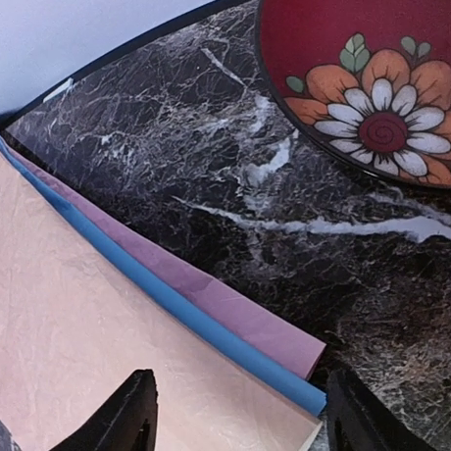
> If we cropped this photo down to only its right half, would the part of the paper seen at (50,323) still be in it?
No
> To tow the flower seen at (388,118) toward the nearer side edge of the picture, do you pull it right?
Yes
> Measuring x from the photo's centre, increasing to the right, is the flower seen at (388,118)'s horizontal error positive or negative?
Positive
